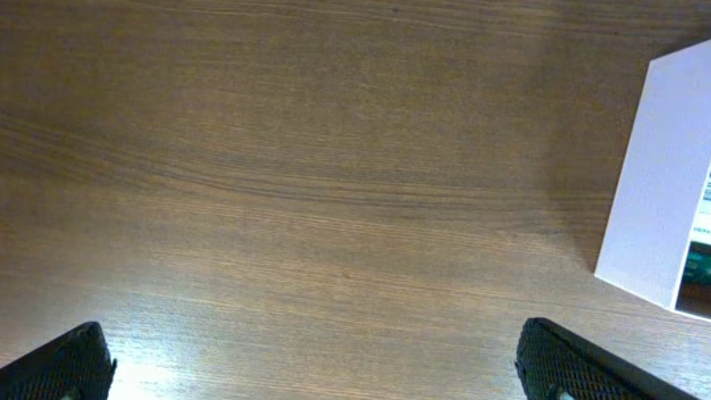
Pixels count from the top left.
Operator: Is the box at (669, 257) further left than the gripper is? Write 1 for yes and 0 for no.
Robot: 0
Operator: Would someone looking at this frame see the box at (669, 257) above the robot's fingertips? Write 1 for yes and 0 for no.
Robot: 1
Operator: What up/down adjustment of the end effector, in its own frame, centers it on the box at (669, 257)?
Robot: Down: 10cm
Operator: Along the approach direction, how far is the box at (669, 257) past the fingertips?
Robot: Around 17cm
